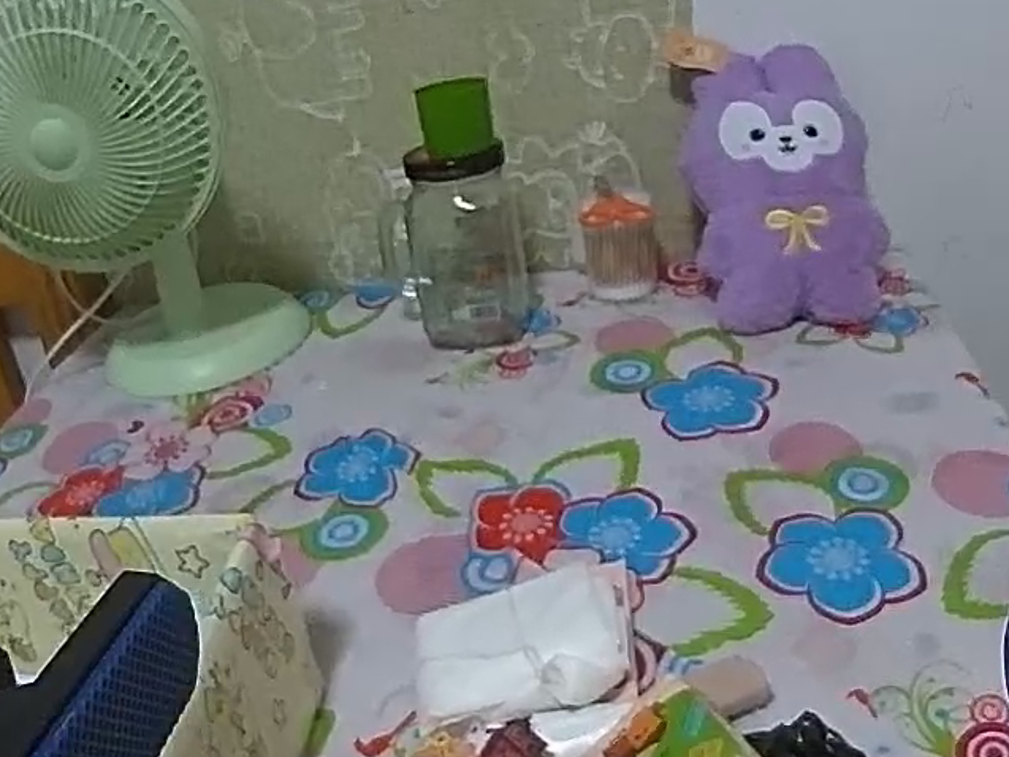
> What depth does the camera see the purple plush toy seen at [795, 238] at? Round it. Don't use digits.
Sixty-six centimetres
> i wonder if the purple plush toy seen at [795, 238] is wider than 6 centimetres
Yes
